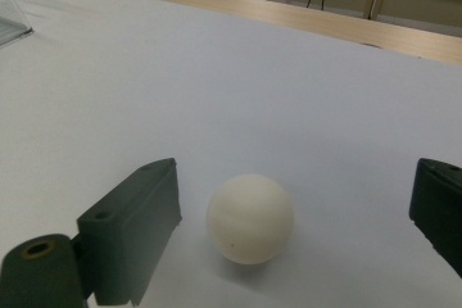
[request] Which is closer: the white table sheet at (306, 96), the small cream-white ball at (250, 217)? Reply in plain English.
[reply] Looks like the small cream-white ball.
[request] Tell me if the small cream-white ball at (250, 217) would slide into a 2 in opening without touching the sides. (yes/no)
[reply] yes
